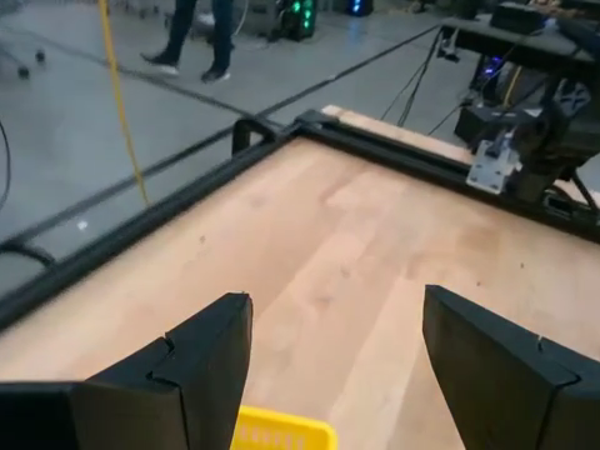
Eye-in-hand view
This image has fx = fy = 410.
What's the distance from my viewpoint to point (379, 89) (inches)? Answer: ~142.4 inches.
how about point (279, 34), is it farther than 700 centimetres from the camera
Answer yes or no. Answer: No.
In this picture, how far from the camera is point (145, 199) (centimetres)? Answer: ~189.0 centimetres.
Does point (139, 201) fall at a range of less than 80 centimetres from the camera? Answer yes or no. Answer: No.
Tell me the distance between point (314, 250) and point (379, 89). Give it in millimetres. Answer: ~3464 millimetres.
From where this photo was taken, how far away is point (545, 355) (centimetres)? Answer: ~6.8 centimetres.
